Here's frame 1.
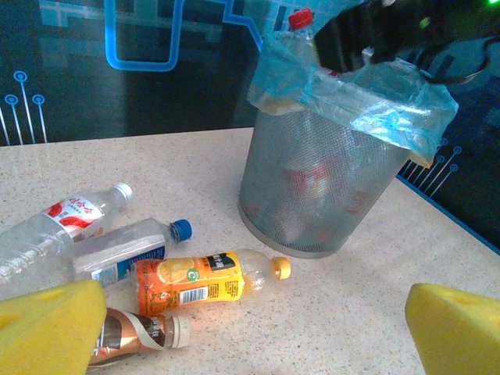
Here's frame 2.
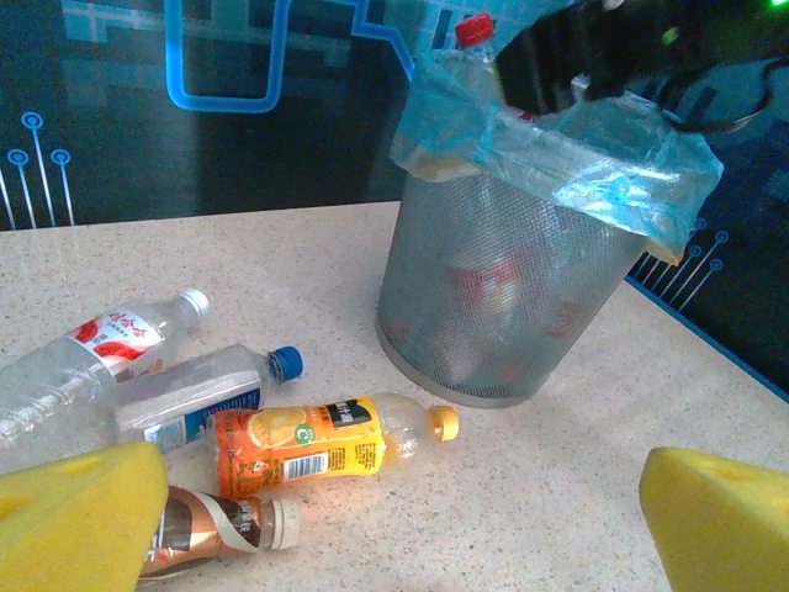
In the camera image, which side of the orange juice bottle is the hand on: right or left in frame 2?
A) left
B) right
B
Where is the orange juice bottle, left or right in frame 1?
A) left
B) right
A
